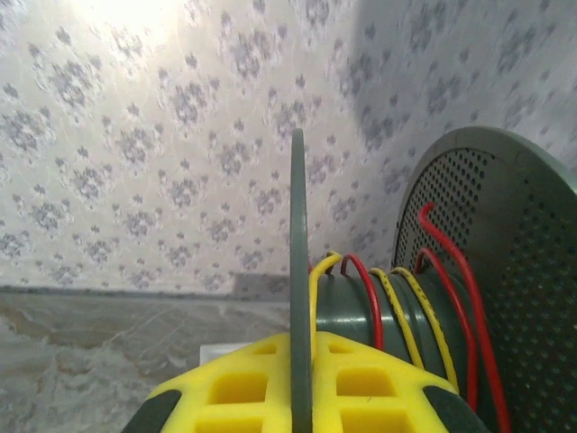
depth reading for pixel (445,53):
38.7 cm
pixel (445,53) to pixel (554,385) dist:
38.5 cm
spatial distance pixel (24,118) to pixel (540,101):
60.9 cm
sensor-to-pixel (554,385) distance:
9.1 cm
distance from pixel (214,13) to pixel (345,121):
18.6 cm
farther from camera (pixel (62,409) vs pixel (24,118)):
pixel (62,409)
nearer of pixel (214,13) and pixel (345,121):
pixel (214,13)
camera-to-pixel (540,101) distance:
44.5 cm
